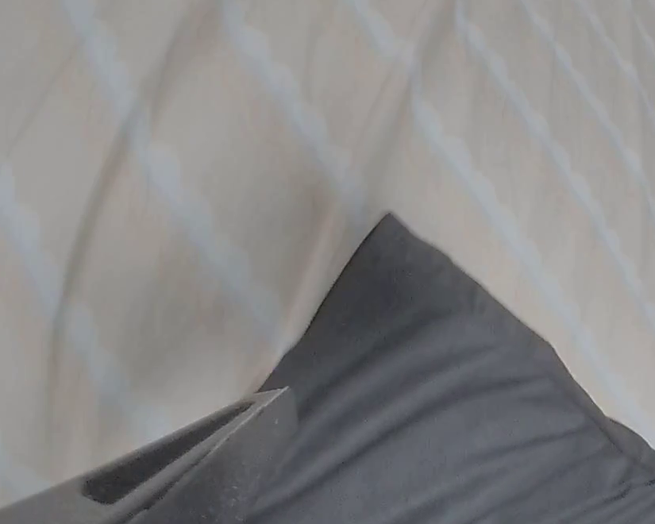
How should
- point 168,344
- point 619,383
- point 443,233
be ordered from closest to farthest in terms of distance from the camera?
point 168,344 < point 443,233 < point 619,383

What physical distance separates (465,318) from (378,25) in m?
0.18

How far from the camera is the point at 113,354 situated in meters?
0.19

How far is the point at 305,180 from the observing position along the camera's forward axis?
0.22 m

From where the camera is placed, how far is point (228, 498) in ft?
0.26

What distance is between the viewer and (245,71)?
0.21m

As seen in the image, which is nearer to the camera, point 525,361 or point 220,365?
point 220,365

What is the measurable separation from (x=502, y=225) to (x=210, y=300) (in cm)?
17.4

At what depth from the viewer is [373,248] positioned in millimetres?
221

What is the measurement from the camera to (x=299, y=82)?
0.714 ft

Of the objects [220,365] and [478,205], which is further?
[478,205]

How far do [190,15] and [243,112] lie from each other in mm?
62

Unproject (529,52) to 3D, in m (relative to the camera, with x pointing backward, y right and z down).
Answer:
(-0.259, 0.144, -0.158)

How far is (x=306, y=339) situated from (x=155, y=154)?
0.11 metres

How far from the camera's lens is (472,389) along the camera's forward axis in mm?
230

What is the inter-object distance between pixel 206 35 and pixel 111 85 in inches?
2.15

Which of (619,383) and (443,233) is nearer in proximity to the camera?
(443,233)

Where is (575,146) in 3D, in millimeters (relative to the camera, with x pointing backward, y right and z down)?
(-266, 184, -87)

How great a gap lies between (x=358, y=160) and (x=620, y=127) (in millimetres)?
247

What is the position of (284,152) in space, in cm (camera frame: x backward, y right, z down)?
(-21.6, -2.4, -5.5)

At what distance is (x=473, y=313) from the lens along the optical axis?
0.761ft

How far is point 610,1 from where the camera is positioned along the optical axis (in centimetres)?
29.1

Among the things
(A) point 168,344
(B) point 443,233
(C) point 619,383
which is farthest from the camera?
(C) point 619,383
